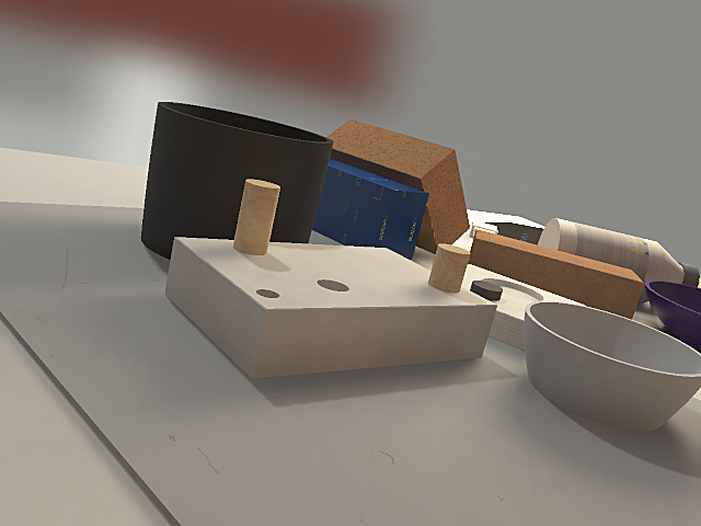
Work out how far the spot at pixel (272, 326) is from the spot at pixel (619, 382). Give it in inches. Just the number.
6.1
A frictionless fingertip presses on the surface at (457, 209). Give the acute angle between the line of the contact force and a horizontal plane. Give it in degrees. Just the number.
0
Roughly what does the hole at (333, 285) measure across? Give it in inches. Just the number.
0.6
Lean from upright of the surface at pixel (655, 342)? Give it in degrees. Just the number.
13
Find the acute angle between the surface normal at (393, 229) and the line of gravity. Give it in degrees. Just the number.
90
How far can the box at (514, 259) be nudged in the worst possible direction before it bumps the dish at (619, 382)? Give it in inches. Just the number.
5.2
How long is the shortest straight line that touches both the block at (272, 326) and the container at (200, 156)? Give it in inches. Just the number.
0.9
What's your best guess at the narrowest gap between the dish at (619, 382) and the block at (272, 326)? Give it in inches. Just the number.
0.6
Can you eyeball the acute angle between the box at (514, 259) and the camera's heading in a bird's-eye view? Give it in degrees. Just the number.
82
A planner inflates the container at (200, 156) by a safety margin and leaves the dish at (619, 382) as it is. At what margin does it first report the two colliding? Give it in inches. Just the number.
5.7
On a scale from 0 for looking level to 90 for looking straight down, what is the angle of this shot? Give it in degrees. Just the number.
14
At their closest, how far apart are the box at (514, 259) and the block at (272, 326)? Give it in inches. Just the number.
4.7
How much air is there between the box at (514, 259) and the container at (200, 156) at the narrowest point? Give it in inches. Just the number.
5.3
